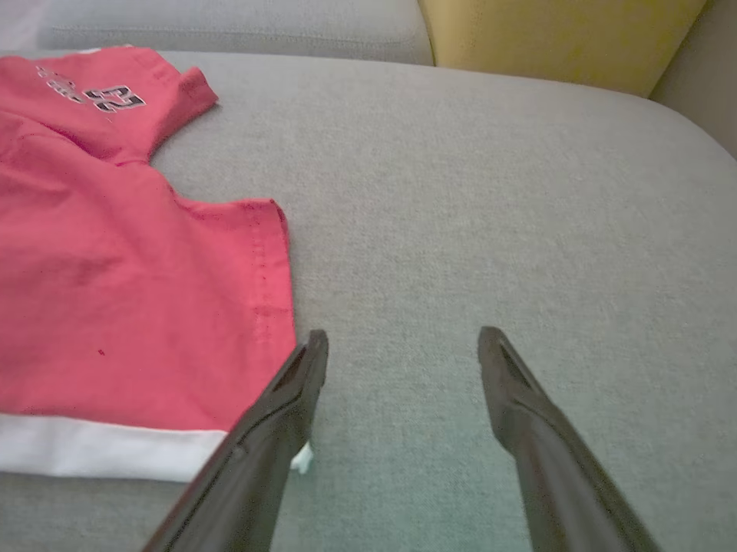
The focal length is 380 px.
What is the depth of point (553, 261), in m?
0.230
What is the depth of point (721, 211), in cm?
27.3
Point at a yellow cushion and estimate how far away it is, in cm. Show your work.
Location: (599, 43)
Opposite edges: (433, 48), (677, 48)
Size in the image = 677 − 433 = 244 px
Actual size ≈ 31.2 cm
Distance from the camera = focal length × actual size / size in the image = 380 × 31.2 / 244 = 48.6 cm
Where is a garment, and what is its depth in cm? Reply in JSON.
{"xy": [100, 309], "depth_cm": 17.1}
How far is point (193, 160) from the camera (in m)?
0.263
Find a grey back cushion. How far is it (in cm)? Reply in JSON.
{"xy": [517, 204], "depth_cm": 25.9}
